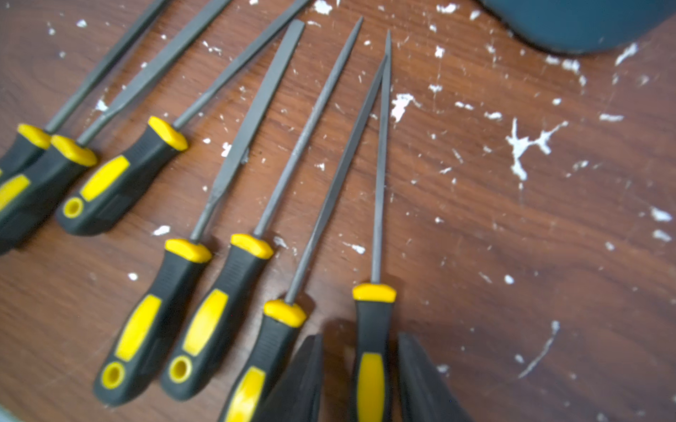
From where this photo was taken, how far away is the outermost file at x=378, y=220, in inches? It's about 4.2 inches away.
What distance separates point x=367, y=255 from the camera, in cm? I'd estimate 10.7 centimeters.
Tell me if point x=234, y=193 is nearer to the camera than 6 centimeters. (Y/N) N.
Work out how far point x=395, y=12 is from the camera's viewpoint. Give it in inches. 5.0 inches or so.
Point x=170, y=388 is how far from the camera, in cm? 9.1 centimeters, roughly.
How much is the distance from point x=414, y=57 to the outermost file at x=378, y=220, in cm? I get 8.1 centimeters.
